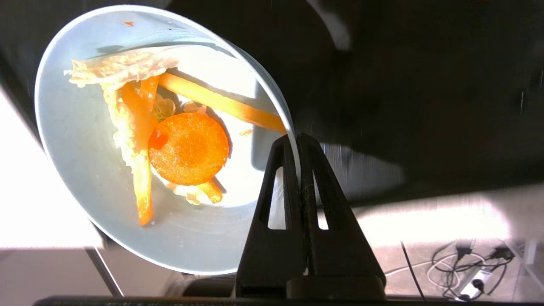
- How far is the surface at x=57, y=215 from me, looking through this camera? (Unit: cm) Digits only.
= 26.3
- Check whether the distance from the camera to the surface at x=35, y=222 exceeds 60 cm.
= No
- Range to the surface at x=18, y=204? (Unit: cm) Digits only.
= 26.4
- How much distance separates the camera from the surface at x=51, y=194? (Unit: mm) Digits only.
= 254
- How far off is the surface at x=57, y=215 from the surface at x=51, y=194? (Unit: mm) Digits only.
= 23
